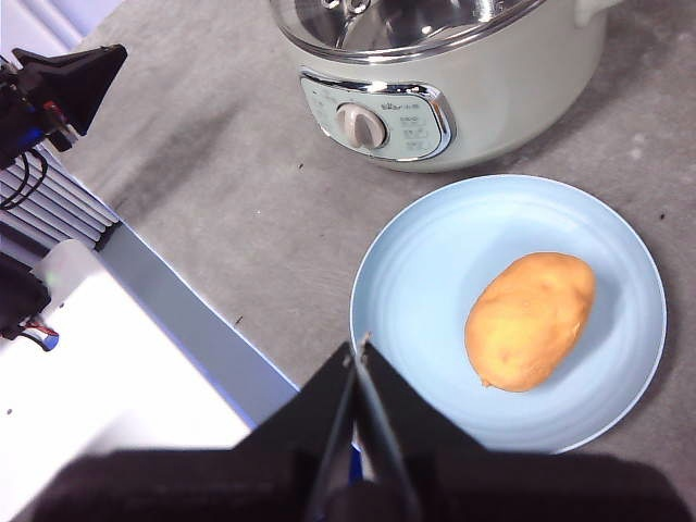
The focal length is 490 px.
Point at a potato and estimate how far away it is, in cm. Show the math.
Pixel: (530, 318)
Edges: (480, 377), (579, 258)
Apparent span = √((579 − 480)² + (377 − 258)²) = 155 px
Physical span ≈ 9.3 cm
Depth = focal length × physical span / apparent span = 490 × 9.3 / 155 = 29.4 cm
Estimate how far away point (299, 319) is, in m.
0.395
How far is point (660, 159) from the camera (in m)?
0.358
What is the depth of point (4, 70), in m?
0.373
